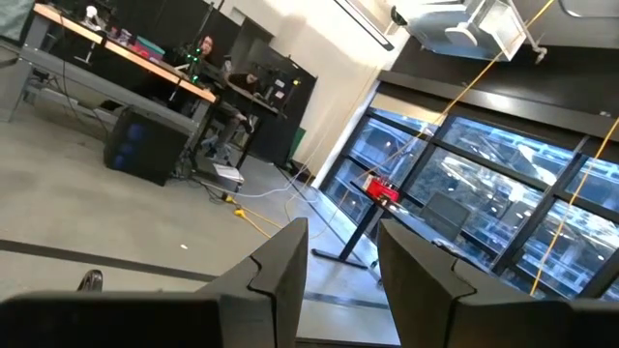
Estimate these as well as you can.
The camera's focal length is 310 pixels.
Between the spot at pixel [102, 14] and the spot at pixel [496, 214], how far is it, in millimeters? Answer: 4029 mm.
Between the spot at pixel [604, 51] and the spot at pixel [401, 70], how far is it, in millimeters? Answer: 2344 mm.
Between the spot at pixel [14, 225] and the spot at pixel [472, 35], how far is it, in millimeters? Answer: 4018 mm.
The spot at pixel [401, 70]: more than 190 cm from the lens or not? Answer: Yes.
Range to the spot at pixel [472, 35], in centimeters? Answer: 332 cm.
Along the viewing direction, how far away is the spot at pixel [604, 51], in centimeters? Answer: 295 cm.
